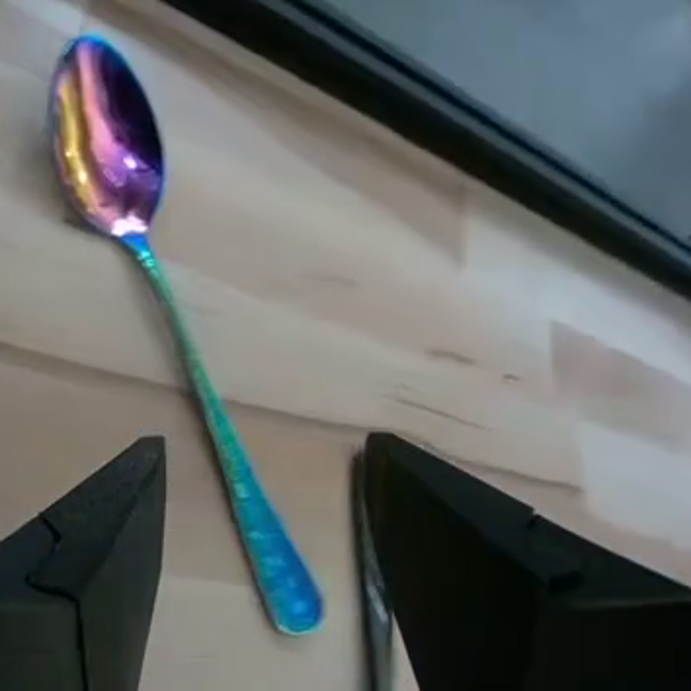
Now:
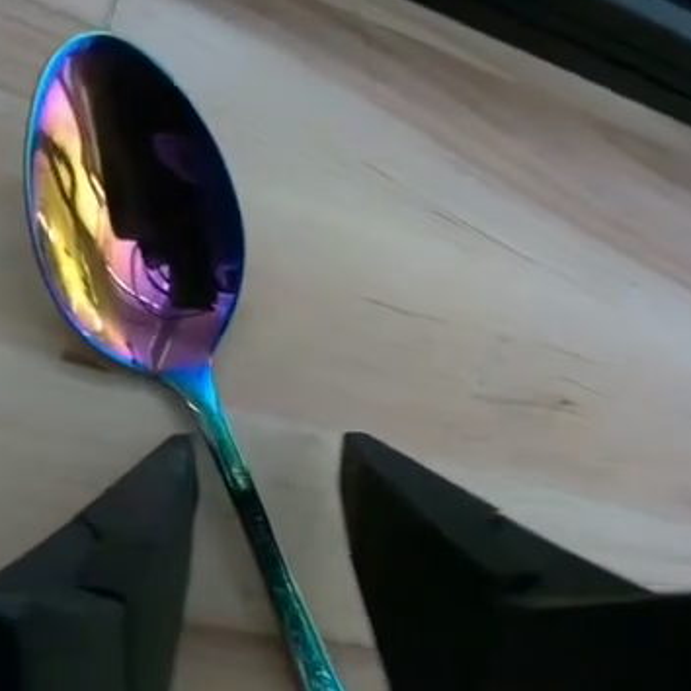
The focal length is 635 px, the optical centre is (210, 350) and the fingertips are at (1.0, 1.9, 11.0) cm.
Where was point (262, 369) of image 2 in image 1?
[178, 242]
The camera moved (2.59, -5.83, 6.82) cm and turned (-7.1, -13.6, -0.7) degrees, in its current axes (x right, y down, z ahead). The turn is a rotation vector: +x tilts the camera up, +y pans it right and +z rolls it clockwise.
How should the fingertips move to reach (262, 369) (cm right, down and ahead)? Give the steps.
Same point in image 1: (178, 242)
Lens distortion: small
Without the rotation = (178, 242) rotated by (7.1, 13.6, 0.7) degrees = (334, 156)
Disparity in y = 156 − 369 = -213 px
Pixels from centre = 156 − 350 = -194 px
Depth = (focal length × move down − pixels from centre × move ahead) / disparity = (635 × (-5.83) − (-194) × 6.82) / (-213) = (-3702.05 − (-1323.08)) / (-213) = -2378.97 / (-213) = 11.2 cm
Right of the camera = (x − centre x) × depth / focal length = (262 − 210) × 11.2 / 635 = 0.9 cm
Down from the camera = (y − centre y) × depth / focal length = (369 − 350) × 11.2 / 635 = 0.3 cm
From the fingertips = (right, down, depth) − fingertips = (0.9, 0.3, 11.2) − (1.0, 1.9, 11.0) = (-0.1, -1.6, 0.2) cm
Between the fingers? maybe
